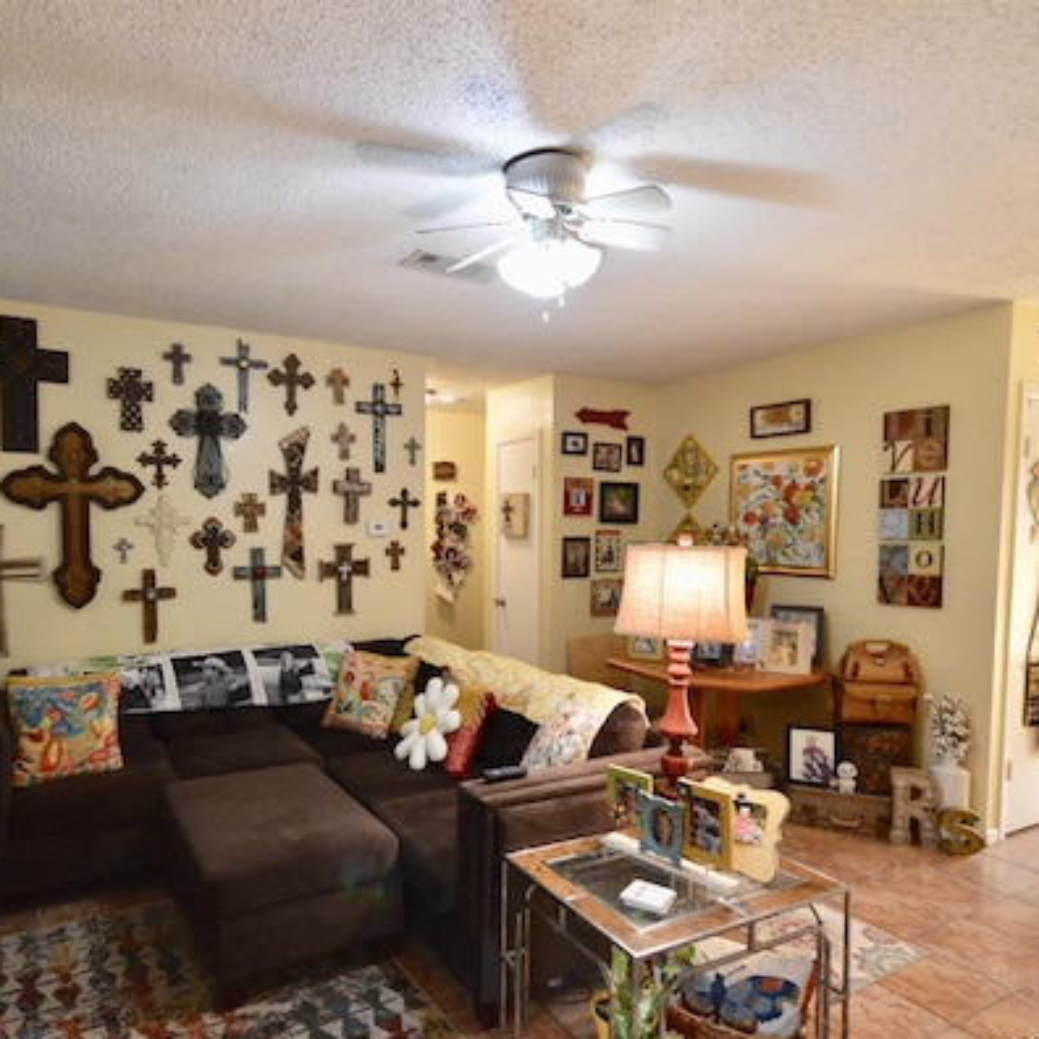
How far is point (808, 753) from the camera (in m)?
3.666
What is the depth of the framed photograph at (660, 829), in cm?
184.5
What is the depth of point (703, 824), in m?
1.781
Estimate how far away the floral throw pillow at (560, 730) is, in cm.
260.2
